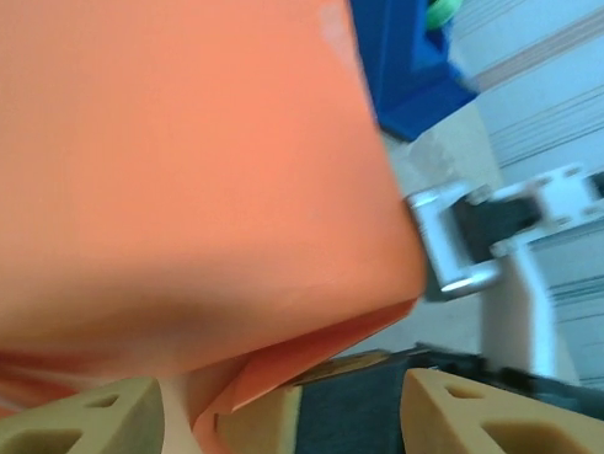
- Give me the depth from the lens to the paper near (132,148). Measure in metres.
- About 0.098 metres.
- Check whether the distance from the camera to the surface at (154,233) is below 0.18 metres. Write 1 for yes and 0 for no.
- 1
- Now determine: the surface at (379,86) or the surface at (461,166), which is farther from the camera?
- The surface at (461,166).
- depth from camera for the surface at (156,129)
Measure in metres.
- About 0.104 metres.
